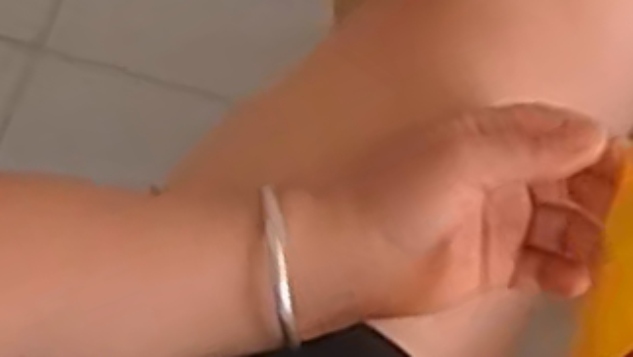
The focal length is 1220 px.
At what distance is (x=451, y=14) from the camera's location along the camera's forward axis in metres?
0.55

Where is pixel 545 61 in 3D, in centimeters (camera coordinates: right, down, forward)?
(10.4, -5.3, 55.0)

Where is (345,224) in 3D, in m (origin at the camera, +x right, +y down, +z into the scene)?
(0.011, 0.018, 0.473)

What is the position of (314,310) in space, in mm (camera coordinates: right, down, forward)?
(-1, 52, 482)

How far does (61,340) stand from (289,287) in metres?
0.09

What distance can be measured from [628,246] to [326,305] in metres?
0.12

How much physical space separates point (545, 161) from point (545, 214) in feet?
0.17

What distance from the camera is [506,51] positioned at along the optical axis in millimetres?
542

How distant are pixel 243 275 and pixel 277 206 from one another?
3.2 centimetres

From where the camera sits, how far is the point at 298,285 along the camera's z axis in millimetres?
475

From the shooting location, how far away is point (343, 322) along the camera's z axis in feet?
1.61

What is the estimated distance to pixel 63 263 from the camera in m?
0.45

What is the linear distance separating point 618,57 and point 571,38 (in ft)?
0.09

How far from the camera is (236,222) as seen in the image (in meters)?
0.47

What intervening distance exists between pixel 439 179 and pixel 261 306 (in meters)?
0.09

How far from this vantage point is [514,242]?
0.52 m

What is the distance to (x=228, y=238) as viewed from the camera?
464 mm

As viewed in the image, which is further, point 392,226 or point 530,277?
point 530,277

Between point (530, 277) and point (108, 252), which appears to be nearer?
point (108, 252)

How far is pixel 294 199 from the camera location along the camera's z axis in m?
0.48
